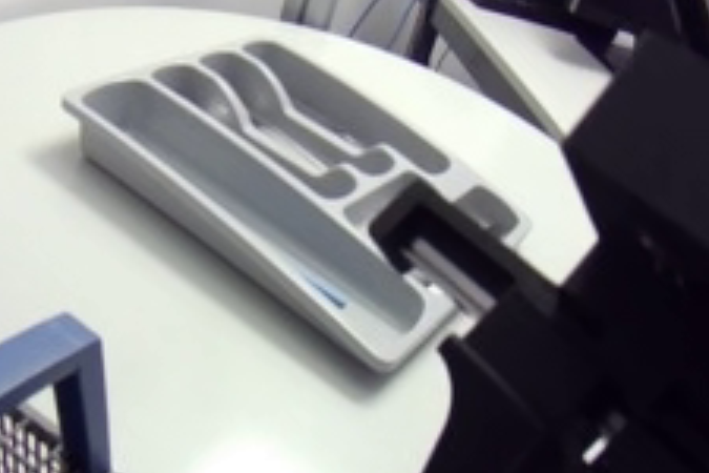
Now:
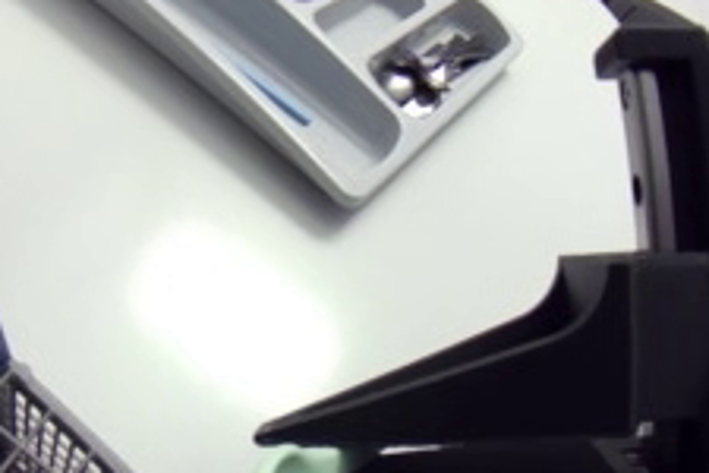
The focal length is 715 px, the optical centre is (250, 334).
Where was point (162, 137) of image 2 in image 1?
[216, 320]
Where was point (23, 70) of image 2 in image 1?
[93, 262]
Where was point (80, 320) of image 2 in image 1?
[149, 471]
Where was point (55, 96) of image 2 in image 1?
[121, 284]
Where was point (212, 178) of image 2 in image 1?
[261, 354]
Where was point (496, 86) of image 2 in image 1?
hidden
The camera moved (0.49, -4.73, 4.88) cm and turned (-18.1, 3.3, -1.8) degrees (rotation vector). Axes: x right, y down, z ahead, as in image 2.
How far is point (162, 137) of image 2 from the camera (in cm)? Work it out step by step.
Match in image 1: (216, 320)
Lens distortion: too large to triangulate
Depth ≈ 43.8 cm
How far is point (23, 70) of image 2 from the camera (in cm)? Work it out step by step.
Match in image 1: (93, 262)
Lens distortion: too large to triangulate
Depth ≈ 43.1 cm
